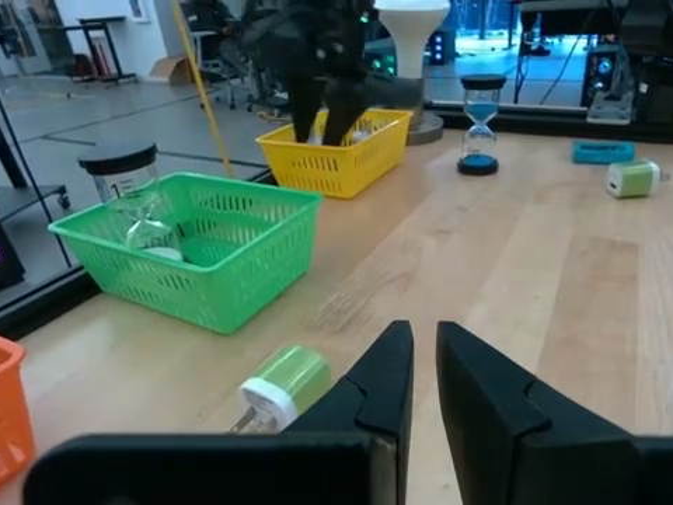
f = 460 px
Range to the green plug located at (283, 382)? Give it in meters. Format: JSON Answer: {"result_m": 0.200}
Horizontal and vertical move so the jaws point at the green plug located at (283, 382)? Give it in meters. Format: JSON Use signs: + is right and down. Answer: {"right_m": -0.052, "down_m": 0.065}
